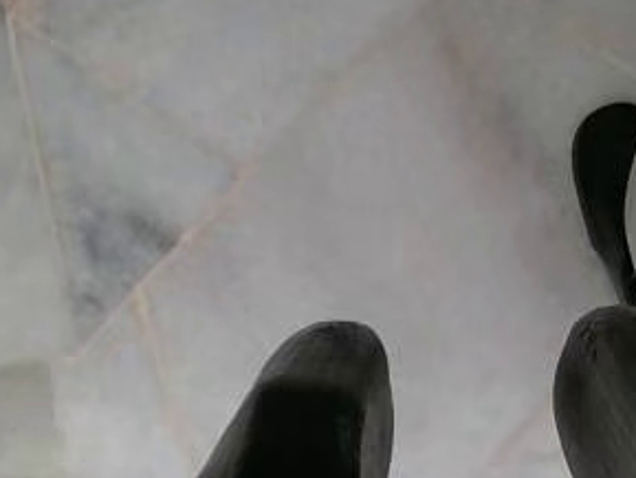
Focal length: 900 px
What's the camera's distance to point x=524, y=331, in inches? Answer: 25.6 inches
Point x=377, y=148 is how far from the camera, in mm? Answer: 669 millimetres
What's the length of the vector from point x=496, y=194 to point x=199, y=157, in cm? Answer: 22.8 centimetres
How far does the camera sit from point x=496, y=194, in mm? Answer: 651 millimetres
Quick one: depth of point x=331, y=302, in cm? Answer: 68.4 centimetres
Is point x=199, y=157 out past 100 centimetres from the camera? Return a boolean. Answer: False
